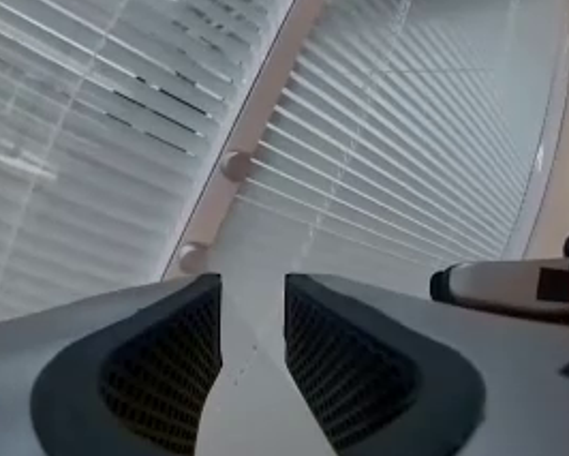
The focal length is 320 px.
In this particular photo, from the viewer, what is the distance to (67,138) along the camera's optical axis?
24.8 centimetres

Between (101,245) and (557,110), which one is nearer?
(101,245)

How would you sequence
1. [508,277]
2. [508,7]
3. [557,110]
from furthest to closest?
[557,110]
[508,7]
[508,277]

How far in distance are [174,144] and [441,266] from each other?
25.48 inches

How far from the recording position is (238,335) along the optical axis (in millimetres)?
455

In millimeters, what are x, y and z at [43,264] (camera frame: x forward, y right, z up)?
(280, -230, -50)

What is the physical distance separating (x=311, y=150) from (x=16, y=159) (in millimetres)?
332

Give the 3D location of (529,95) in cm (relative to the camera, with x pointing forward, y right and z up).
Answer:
(76.4, 71.7, 32.6)

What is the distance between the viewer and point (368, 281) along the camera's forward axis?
579mm

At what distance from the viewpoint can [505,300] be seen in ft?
0.58

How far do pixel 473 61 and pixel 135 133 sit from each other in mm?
656

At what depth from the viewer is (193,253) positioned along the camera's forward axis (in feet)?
1.13

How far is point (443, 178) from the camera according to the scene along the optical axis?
0.61 m

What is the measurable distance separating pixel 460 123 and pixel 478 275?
1.728 feet

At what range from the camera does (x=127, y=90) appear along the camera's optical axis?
10.20 inches

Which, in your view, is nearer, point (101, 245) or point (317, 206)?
point (101, 245)

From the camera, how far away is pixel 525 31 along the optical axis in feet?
2.19

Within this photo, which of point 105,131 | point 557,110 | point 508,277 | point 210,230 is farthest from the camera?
point 557,110

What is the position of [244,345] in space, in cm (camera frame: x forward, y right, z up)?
(46.9, -5.3, -16.7)

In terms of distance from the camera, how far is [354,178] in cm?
47.3

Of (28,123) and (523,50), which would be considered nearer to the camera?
(28,123)

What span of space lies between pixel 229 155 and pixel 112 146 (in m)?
0.12

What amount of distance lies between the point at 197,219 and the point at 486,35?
0.70 metres
